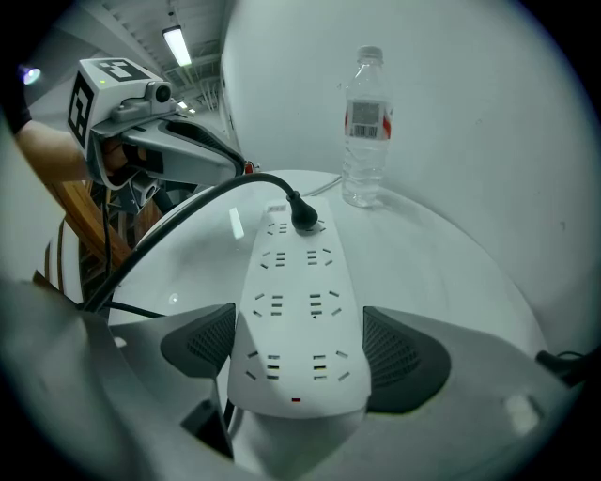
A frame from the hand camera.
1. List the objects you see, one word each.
Bottle, strip, plug, cable, table, gripper, light
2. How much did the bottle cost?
Can't tell from the photo
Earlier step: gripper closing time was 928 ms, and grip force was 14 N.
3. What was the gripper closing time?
The gripper closing time was 928 ms.
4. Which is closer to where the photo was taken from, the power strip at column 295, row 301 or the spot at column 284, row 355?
The spot at column 284, row 355
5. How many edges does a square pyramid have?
A square pyramid has eight edges.
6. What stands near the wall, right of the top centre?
A clear plastic bottle
